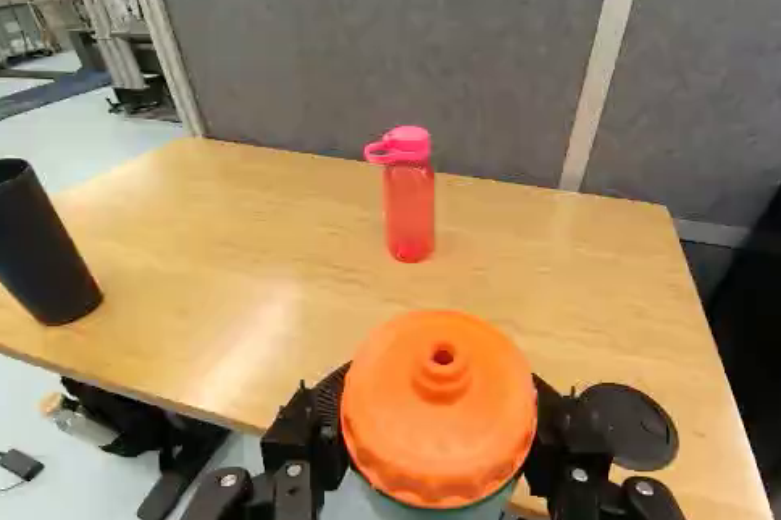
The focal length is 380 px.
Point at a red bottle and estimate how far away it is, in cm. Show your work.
Position in the image: (409, 213)
Opposite edges: (395, 128), (407, 262)
Size in the image = √((407 − 395)² + (262 − 128)²) = 135 px
Real size ≈ 17.5 cm
Depth = focal length × real size ÷ size in the image = 380 × 17.5 ÷ 135 = 49.3 cm
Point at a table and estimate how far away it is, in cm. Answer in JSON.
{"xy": [583, 273], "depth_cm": 55.6}
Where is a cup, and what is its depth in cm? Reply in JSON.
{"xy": [26, 247], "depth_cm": 37.3}
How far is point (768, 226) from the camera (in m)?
0.67
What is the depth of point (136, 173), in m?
0.75
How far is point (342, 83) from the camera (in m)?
0.76
